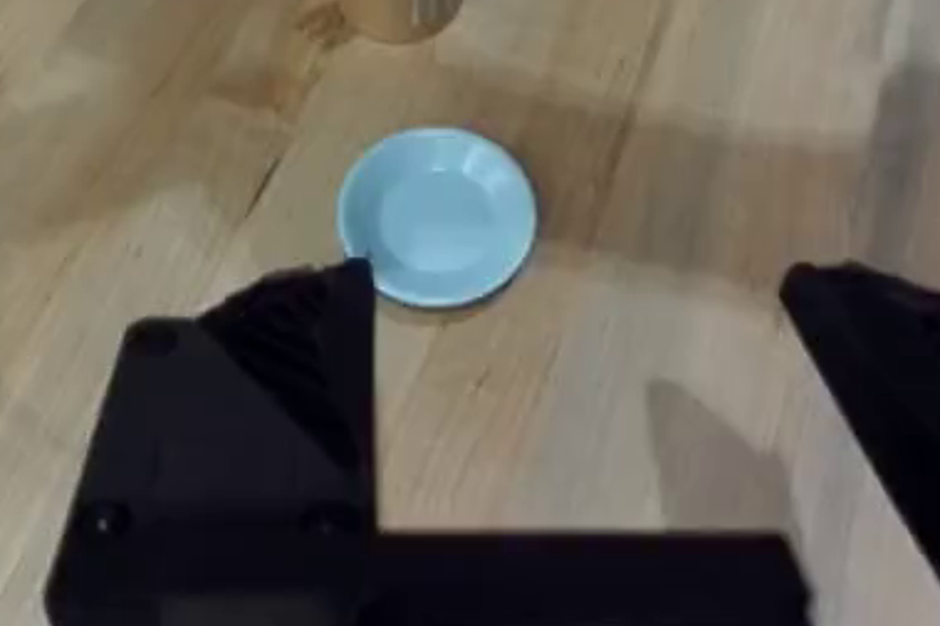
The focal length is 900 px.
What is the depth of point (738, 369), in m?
0.335
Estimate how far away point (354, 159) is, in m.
0.382
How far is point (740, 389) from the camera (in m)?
0.332
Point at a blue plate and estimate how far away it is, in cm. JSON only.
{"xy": [436, 194], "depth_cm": 36.9}
